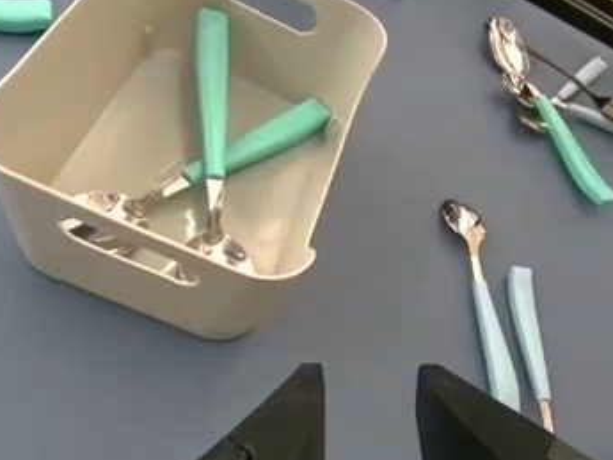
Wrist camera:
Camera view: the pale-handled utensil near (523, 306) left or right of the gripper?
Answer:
Right
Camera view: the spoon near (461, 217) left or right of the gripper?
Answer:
Right
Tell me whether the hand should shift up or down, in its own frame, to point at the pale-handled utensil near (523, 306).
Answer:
Down
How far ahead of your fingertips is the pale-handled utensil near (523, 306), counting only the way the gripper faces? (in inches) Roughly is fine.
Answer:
9 inches
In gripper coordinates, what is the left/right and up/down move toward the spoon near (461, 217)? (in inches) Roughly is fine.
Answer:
3 inches to the right and 1 inch down
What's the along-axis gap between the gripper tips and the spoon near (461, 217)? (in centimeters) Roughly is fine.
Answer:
27 centimeters
